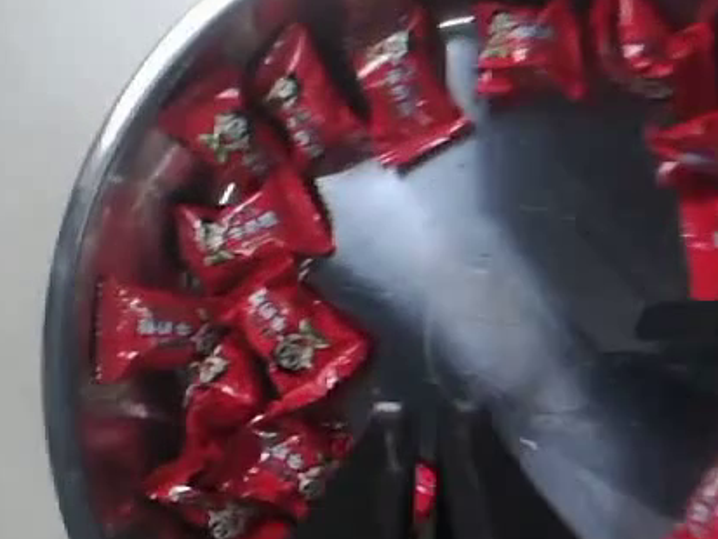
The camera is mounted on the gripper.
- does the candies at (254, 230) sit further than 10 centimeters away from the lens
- Yes.
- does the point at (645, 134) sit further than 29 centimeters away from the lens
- No.
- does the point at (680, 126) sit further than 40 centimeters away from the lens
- No.
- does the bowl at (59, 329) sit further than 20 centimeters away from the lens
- Yes.
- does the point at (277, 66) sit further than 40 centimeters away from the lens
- No.
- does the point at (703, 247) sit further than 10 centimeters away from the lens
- Yes.
